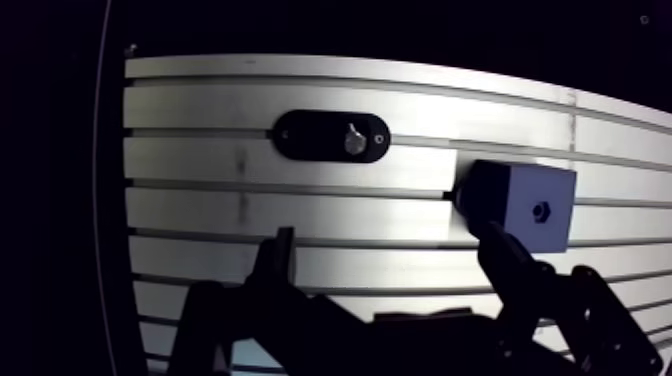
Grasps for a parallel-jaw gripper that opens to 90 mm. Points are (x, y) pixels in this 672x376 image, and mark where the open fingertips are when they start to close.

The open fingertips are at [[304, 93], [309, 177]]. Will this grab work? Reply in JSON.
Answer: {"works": true}

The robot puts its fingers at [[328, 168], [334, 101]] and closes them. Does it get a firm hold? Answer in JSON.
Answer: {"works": true}

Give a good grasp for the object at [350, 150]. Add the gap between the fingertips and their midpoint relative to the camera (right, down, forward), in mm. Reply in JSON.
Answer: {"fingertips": [[331, 171], [332, 98]], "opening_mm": 66, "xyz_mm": [9, -51, 343]}

